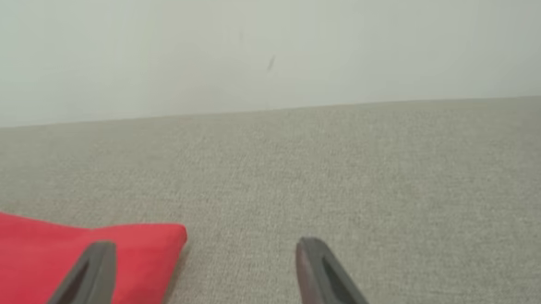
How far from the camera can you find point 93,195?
296 mm

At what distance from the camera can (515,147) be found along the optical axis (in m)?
0.317

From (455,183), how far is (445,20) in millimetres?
333

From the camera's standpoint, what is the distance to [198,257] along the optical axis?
9.06 inches

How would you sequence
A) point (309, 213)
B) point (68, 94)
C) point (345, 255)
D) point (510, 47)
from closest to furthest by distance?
point (345, 255), point (309, 213), point (510, 47), point (68, 94)

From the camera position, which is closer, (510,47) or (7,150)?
(7,150)

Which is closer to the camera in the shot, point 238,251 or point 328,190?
point 238,251

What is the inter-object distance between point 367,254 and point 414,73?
403 mm

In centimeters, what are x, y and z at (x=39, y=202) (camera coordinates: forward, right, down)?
(29.2, -15.6, 3.3)

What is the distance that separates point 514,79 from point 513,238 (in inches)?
15.56

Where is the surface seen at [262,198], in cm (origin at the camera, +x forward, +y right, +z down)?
(27.8, -0.5, 2.8)

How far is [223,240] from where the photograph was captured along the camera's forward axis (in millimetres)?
242

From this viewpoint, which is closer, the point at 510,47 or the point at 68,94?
the point at 510,47

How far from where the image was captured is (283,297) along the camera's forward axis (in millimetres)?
201

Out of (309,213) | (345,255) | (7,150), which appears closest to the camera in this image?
(345,255)

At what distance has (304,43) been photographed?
0.585 metres

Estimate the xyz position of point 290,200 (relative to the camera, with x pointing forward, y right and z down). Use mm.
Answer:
(272, 12, 29)

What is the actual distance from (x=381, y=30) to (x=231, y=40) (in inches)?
6.95

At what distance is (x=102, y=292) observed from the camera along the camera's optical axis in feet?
0.296

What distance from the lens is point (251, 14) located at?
579 millimetres

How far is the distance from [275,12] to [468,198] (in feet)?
1.242

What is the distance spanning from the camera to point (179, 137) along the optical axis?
383 millimetres

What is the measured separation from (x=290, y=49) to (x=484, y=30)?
0.214 metres
